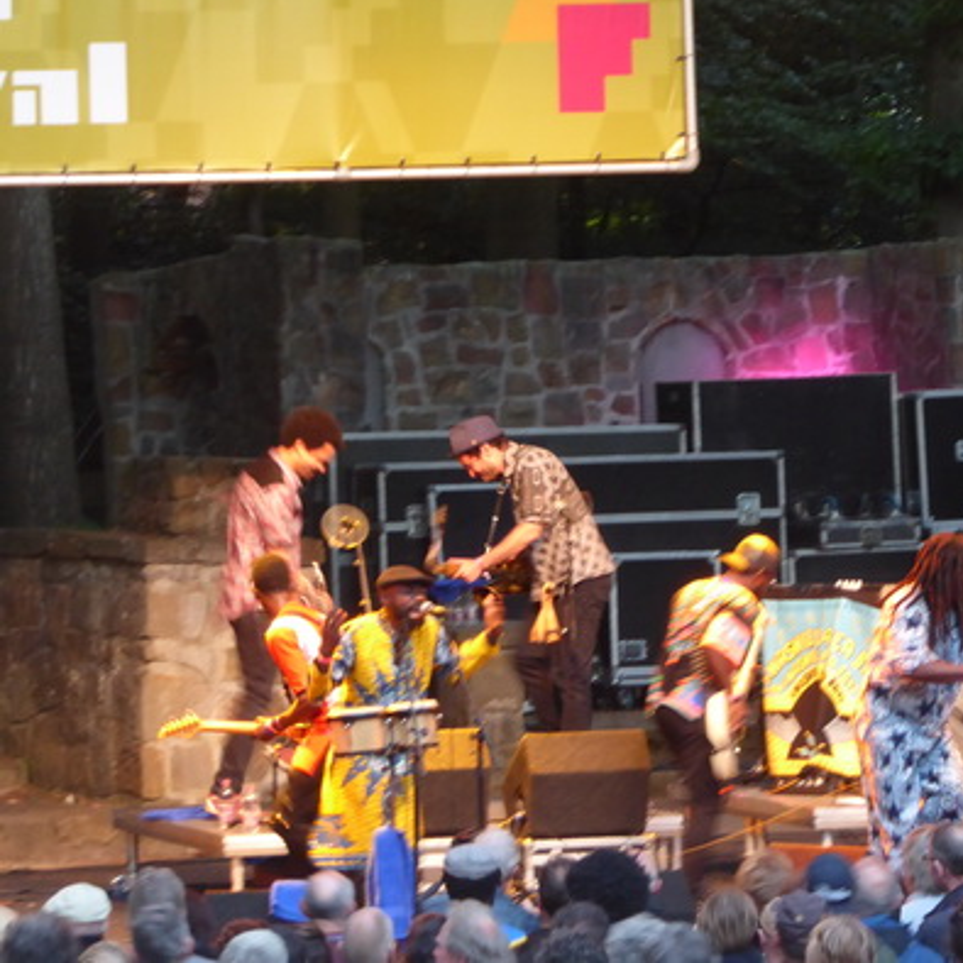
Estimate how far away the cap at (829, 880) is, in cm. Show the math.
Opposite edges: (831, 852), (831, 908)
True span ≈ 20.5 cm
Span in the image = 908 − 852 = 56 px
Focal length ≈ 8440 px
Distance = focal length × true span / span in the image = 8440 × 20.5 / 56 = 3089.6 cm
